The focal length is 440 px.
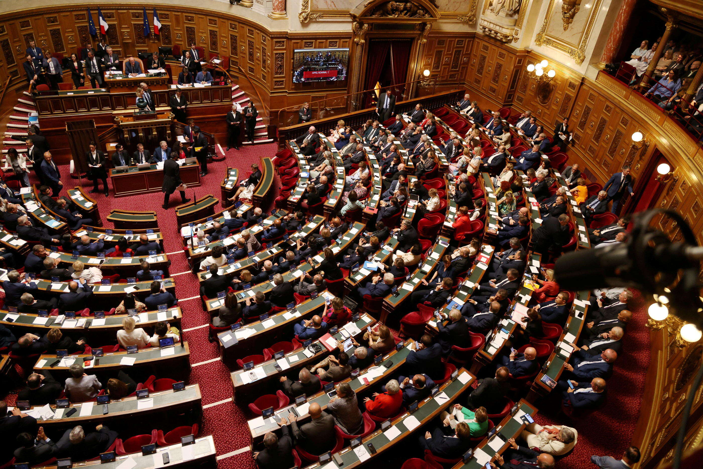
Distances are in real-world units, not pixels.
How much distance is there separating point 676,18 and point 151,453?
13215mm

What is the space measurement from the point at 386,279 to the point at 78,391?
507cm

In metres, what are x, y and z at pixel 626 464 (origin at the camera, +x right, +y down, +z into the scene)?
(3.31, 2.76, 5.29)

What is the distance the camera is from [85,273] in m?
8.41

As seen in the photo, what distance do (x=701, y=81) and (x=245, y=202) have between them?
10779mm

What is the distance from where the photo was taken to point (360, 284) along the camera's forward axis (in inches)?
341

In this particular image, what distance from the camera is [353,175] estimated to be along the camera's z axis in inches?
479

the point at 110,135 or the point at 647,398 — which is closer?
the point at 647,398

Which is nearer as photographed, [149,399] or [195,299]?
[149,399]

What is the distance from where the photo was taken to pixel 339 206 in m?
11.4

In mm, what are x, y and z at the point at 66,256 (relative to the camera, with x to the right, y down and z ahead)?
(-5797, 442, 8961)

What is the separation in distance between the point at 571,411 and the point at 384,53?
48.0 ft

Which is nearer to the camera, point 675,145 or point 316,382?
point 316,382

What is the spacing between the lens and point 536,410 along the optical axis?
242 inches

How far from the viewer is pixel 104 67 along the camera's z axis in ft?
51.0

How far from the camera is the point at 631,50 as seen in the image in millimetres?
12344

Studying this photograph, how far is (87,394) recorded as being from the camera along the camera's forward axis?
241 inches

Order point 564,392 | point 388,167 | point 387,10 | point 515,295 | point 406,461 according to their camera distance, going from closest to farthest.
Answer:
point 406,461
point 564,392
point 515,295
point 388,167
point 387,10

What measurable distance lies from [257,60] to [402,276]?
11.7 meters

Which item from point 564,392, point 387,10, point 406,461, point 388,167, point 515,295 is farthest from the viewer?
point 387,10

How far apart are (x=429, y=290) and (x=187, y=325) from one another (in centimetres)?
471

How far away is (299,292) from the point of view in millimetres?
8141

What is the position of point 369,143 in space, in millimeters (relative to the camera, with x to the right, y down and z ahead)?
(592, -2945, 14312)
